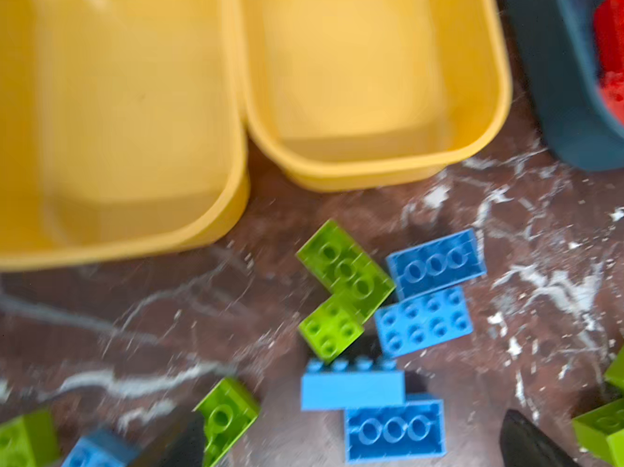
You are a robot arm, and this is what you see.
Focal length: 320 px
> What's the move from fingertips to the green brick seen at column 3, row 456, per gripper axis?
Left by 20.1 centimetres, down by 9.5 centimetres, forward by 5.5 centimetres
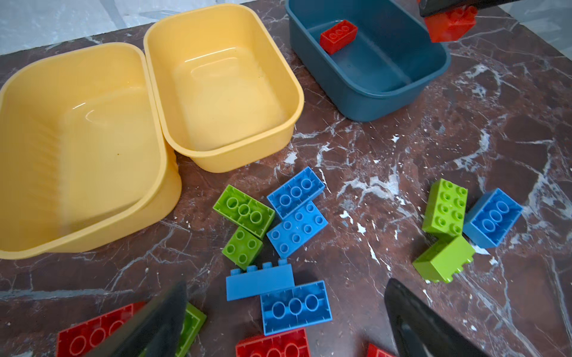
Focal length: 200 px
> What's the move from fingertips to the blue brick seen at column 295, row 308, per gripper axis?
Right by 1.1 centimetres, down by 10.4 centimetres, forward by 5.9 centimetres
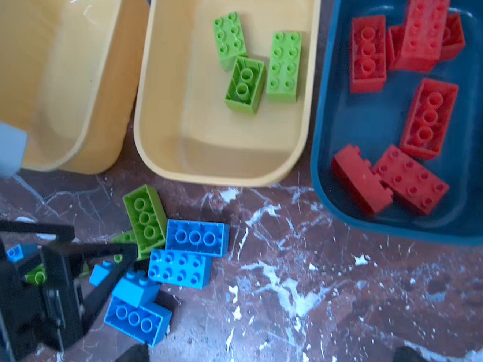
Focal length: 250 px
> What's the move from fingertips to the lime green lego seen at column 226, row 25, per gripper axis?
Left by 4.1 centimetres, up by 14.1 centimetres, forward by 27.6 centimetres
